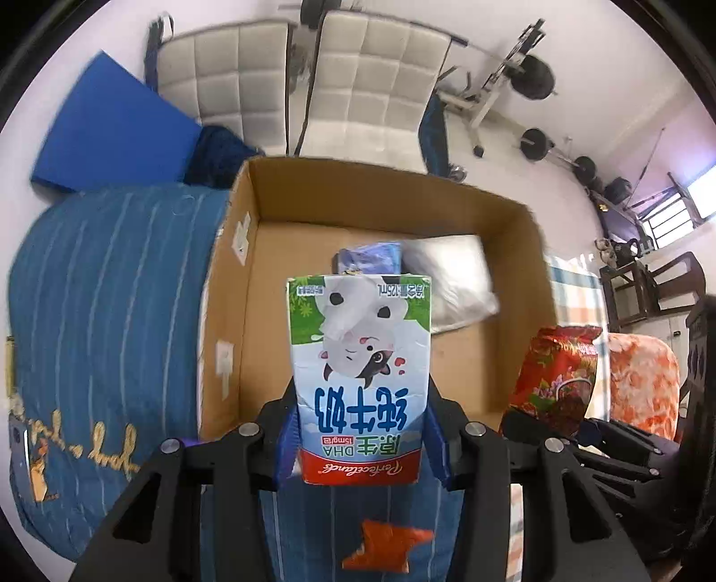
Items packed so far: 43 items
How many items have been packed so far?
So far, 43 items have been packed.

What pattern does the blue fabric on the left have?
It has thin pale stripes running along it.

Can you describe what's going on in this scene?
A black gripper is holding an upside-down carton over an open cardboard box that already has a couple of packages inside. The box rests on a blue striped cover, and a second gripper on the right is by a shiny red packet. In the background there are two pale padded chairs and some weightlifting equipment.

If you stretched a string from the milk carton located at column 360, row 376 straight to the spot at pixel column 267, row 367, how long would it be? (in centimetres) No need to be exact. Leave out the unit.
21

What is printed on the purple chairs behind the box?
The chairs are cream or white, not purple.

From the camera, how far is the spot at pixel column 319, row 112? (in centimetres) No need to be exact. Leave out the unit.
75

